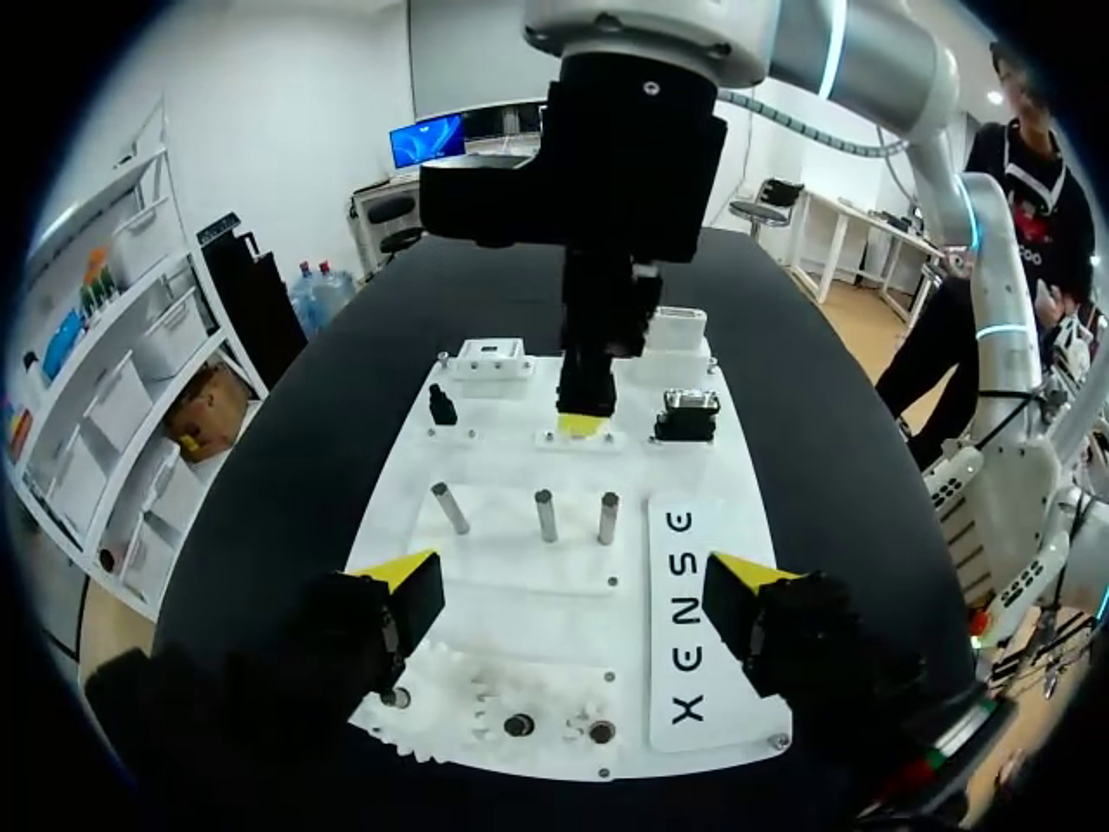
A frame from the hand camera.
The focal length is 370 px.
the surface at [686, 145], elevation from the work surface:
189 mm
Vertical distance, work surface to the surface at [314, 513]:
0 mm
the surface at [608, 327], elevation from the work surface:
119 mm
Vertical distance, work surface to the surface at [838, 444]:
0 mm
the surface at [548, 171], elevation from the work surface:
178 mm
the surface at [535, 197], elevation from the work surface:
169 mm
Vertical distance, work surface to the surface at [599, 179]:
174 mm
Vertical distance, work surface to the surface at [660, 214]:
163 mm
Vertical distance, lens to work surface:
190 mm
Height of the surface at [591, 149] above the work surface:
185 mm
